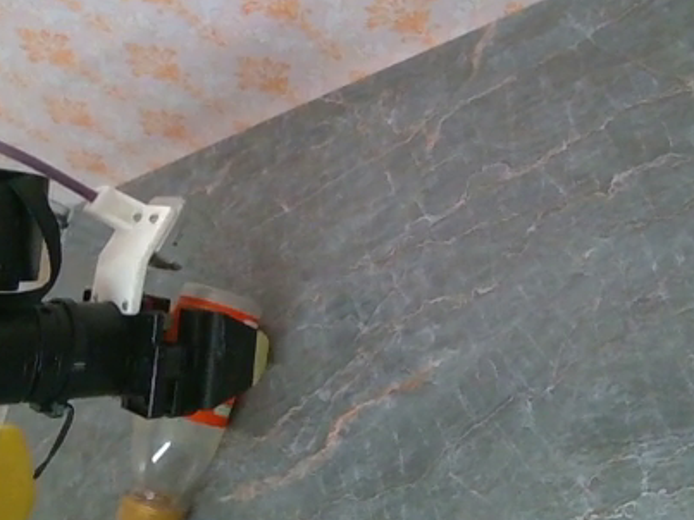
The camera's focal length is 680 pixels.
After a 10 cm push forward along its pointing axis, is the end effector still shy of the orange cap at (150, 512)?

yes

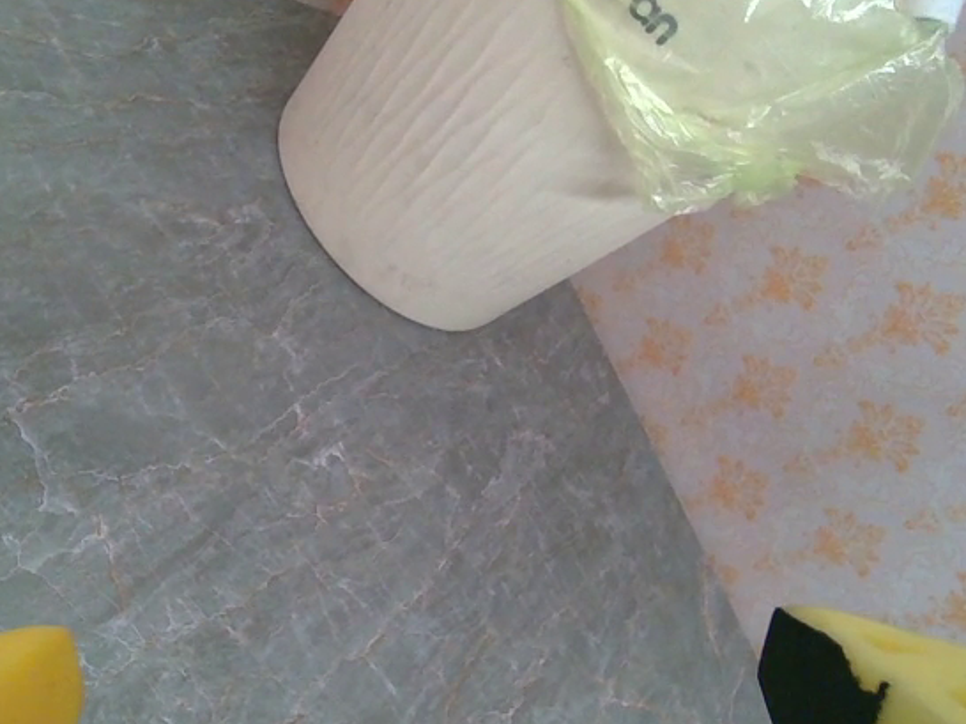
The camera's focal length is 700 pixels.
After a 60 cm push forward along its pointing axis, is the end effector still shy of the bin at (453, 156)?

no

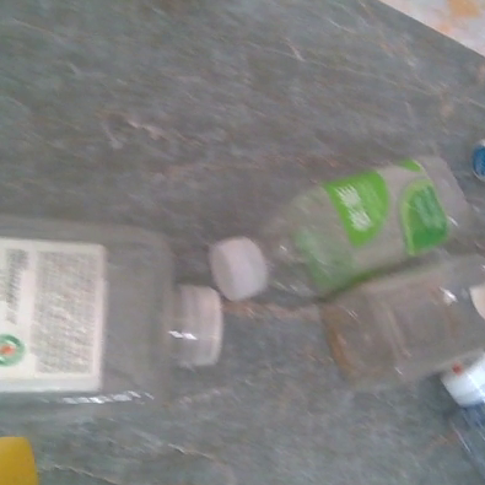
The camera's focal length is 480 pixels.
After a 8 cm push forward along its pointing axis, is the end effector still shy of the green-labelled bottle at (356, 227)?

yes

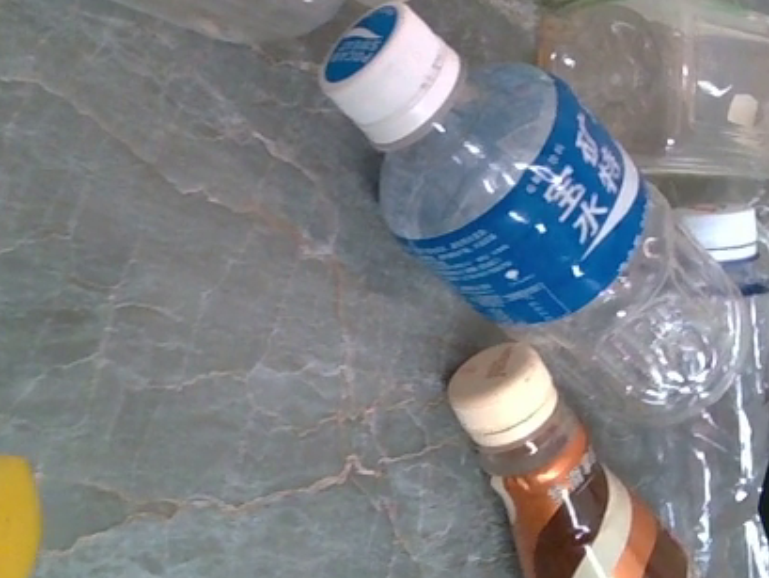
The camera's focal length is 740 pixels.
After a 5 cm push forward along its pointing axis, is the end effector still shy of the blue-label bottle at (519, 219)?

yes

